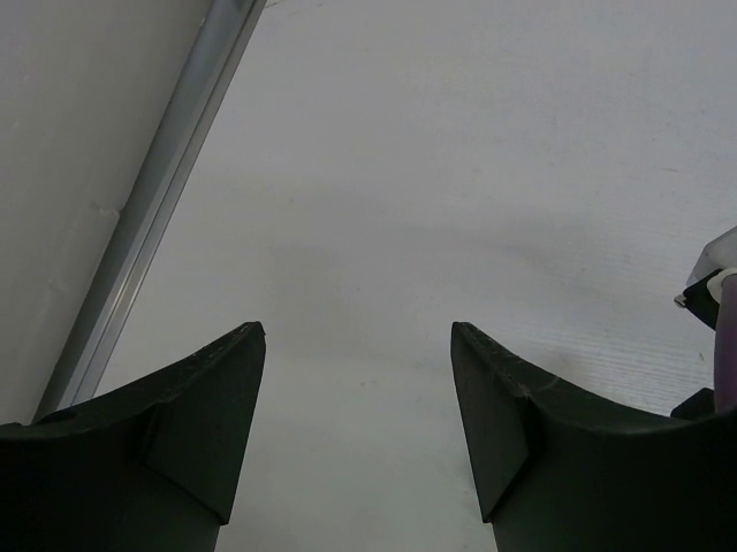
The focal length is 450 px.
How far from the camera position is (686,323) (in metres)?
0.306

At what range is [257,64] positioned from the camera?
1.452ft

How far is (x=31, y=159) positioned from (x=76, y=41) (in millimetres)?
109

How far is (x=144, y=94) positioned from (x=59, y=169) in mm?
135

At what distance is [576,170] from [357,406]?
251 millimetres

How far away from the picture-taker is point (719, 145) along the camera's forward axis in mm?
353

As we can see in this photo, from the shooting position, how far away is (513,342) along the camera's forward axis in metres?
0.315

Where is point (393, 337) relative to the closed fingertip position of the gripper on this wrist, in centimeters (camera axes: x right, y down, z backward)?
(2.1, 2.4, -17.7)

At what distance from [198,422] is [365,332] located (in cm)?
23.7

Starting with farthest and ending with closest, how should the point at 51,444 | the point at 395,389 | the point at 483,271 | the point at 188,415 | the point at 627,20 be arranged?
the point at 627,20 > the point at 483,271 > the point at 395,389 > the point at 188,415 > the point at 51,444

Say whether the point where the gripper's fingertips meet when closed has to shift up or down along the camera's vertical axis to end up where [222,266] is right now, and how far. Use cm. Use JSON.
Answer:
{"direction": "up", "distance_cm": 2.9}

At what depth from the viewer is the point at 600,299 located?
31.9 cm

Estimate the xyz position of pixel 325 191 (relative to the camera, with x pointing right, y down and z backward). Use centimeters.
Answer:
(-3.9, -7.6, -37.9)

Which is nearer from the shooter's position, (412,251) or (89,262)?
(412,251)

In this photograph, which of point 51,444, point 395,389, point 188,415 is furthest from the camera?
point 395,389

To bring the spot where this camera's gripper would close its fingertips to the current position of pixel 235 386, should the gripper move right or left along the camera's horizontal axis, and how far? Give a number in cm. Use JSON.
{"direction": "left", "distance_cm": 3.1}

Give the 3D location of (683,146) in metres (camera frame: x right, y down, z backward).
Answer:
(0.249, -0.109, -0.356)

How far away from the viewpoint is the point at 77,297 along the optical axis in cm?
42.3

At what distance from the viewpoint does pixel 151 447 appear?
0.248 feet

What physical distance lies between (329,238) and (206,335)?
0.121 m

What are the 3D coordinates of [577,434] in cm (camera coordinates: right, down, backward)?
(2.7, 2.0, -5.8)

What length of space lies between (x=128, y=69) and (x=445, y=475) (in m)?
0.464

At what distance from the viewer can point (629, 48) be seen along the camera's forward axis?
1.302 feet

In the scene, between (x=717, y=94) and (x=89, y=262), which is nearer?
(x=717, y=94)

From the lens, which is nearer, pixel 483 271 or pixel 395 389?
pixel 395 389

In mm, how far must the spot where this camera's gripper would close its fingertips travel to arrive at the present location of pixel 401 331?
181

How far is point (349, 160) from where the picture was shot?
388mm
